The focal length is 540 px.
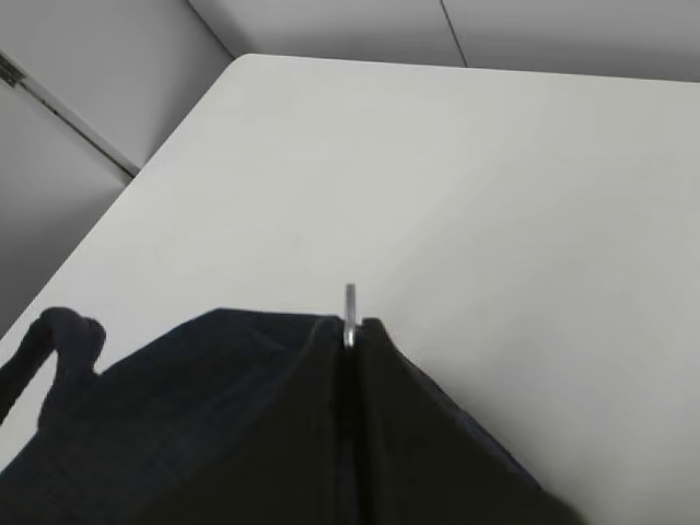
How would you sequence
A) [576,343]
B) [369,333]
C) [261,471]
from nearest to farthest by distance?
[261,471]
[369,333]
[576,343]

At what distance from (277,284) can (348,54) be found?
0.34m

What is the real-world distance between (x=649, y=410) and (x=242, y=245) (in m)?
0.37

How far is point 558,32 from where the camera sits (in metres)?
0.46

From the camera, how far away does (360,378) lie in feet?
0.31

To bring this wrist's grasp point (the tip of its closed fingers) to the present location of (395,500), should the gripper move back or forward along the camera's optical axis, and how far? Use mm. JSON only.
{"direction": "back", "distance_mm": 62}

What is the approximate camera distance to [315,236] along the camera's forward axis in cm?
48.2

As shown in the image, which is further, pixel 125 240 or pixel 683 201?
pixel 125 240

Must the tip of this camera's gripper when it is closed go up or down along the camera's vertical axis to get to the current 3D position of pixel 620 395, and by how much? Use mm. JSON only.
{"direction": "down", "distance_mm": 58}

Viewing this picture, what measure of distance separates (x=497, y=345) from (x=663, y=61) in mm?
265

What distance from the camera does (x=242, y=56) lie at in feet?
2.49

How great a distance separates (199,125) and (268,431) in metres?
0.69

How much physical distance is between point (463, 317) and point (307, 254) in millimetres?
163

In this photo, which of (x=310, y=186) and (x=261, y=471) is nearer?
(x=261, y=471)

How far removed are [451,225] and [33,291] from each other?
55.7 centimetres

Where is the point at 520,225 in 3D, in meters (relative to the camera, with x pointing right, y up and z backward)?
(0.120, 0.012, -0.385)

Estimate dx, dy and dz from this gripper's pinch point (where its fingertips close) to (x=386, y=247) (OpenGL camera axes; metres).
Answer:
(0.029, 0.022, -0.314)

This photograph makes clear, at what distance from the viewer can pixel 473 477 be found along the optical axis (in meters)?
0.07

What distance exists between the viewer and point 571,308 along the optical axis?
33.5cm

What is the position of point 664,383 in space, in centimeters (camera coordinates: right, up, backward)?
(16.6, -7.5, -28.8)

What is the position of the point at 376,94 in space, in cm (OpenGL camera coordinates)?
(2.5, 15.3, -55.5)

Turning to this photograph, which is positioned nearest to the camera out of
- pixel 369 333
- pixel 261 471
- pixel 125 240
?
pixel 261 471

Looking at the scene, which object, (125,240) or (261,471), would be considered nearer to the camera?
(261,471)

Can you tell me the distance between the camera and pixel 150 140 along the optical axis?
73.1cm

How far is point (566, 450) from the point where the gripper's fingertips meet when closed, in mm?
226

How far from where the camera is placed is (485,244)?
391mm

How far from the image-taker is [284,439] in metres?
0.07
